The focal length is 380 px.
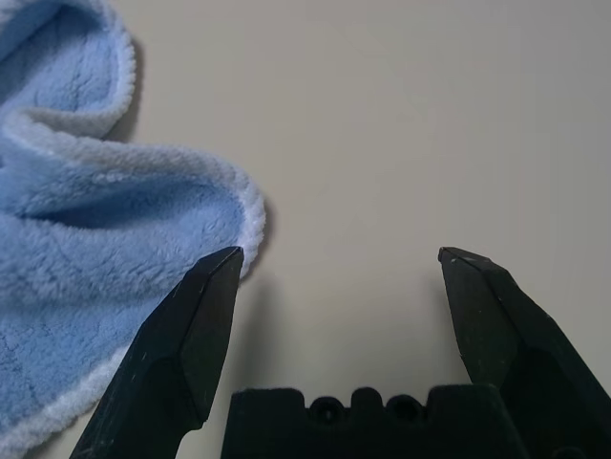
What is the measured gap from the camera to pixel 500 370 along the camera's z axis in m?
0.084

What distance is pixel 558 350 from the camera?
7.3cm

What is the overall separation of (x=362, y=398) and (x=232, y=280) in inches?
2.37

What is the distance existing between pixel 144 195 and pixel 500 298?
12.2 centimetres

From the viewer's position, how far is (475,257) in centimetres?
10.9

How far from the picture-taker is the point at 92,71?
6.71 inches

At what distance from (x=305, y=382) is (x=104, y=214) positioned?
9.6cm

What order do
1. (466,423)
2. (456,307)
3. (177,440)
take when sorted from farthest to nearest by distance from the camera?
1. (456,307)
2. (177,440)
3. (466,423)

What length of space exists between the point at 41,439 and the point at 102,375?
2.4 centimetres

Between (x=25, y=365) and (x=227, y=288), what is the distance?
0.247 feet

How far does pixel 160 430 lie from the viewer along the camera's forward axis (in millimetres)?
74

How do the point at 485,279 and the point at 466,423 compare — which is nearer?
the point at 466,423

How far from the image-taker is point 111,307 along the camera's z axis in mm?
133

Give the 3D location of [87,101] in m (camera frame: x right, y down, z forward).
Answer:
(-0.096, -0.057, 0.166)

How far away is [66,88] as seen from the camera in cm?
16.6

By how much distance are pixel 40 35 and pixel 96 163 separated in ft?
0.329

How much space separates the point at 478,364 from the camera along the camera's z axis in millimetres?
95

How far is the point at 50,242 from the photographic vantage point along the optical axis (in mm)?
128

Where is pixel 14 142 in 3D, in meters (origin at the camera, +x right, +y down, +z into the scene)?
(-0.095, -0.029, 0.123)

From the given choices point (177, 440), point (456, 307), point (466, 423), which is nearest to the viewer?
point (466, 423)

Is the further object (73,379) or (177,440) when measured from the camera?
(73,379)

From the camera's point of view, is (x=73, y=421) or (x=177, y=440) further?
(x=73, y=421)

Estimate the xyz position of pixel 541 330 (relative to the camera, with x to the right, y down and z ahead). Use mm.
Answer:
(50, 21, 78)
